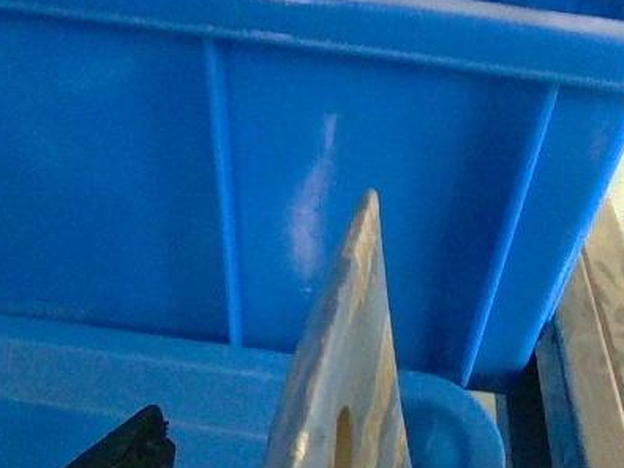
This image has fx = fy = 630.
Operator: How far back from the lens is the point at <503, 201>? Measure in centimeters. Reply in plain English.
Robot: Looks like 19.5 centimetres.
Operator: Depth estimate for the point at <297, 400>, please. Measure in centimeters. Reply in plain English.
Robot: I'd estimate 8.3 centimetres.
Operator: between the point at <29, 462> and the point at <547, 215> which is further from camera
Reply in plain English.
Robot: That's the point at <29, 462>.
